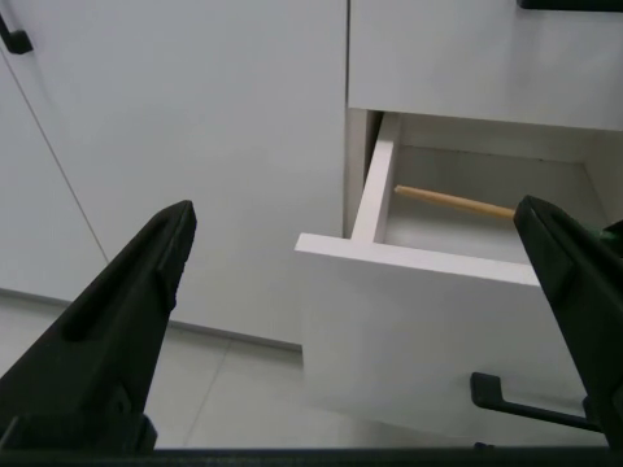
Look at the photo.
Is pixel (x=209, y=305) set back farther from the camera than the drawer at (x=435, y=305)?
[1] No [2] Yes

2

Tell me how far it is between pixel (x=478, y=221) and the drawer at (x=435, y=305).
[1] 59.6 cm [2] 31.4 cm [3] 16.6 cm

2

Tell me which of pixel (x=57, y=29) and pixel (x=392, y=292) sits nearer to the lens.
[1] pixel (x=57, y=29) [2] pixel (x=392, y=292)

2

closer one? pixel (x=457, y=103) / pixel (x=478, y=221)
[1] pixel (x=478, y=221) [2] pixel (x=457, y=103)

2

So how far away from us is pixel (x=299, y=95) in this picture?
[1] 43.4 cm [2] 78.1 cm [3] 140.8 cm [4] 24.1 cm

1

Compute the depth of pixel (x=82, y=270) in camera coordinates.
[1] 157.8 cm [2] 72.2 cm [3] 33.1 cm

2

